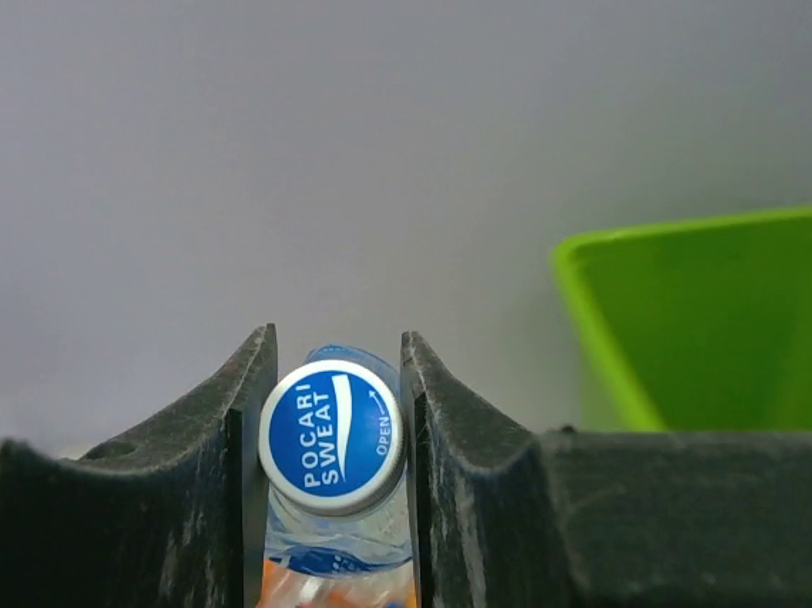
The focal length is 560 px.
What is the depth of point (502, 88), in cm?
56.5
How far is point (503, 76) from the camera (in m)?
0.56
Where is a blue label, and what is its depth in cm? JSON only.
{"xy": [329, 436], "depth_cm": 10.9}
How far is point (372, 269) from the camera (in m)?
0.70
